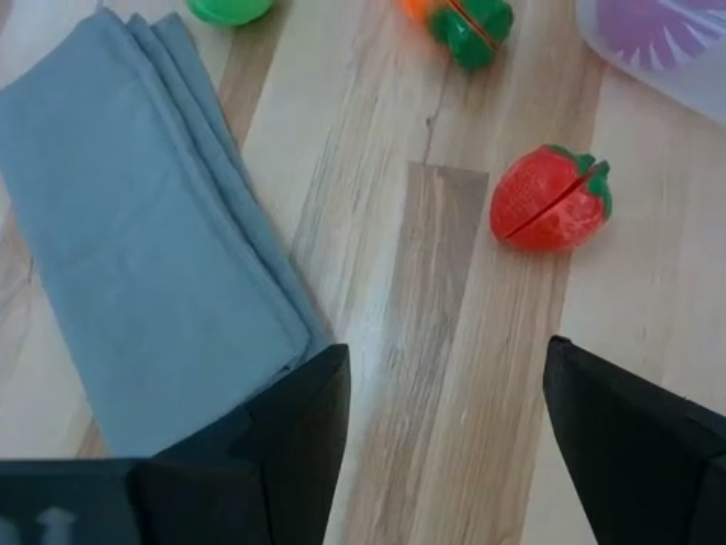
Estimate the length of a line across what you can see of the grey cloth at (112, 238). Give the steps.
Actual span ≈ 11.6 cm
Endpoints: (40, 272), (243, 178)
Apparent span = √((243 − 40)² + (272 − 178)²) = 224 px
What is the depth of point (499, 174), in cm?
23.4
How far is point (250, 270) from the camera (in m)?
0.223
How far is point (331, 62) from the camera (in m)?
0.265
